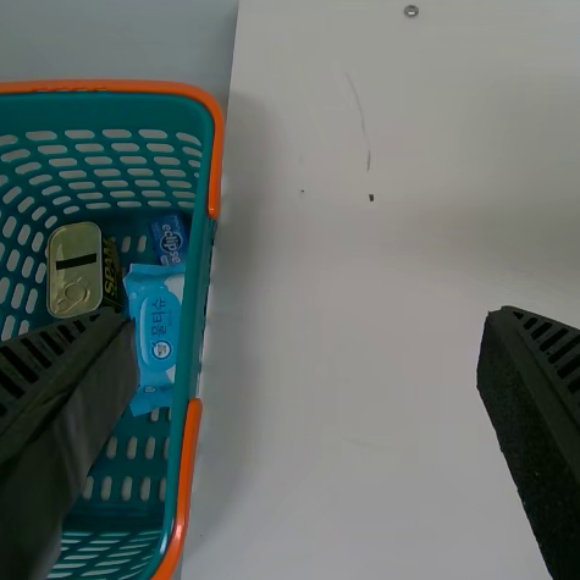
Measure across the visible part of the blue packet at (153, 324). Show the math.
Physical span ≈ 14.1 cm
Edge pixels: (153, 265), (153, 408)
Apparent span = 408 - 265 = 143 px
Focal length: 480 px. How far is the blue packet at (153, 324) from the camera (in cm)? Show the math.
Depth = focal length * physical span / apparent span = 480 * 14.1 / 143 = 47.3 cm
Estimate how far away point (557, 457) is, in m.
0.07
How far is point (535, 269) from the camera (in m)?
0.38
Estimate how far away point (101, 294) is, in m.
0.47
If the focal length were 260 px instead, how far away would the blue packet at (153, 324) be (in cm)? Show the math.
Depth = focal length * physical span / apparent span = 260 * 14.1 / 143 = 25.6 cm
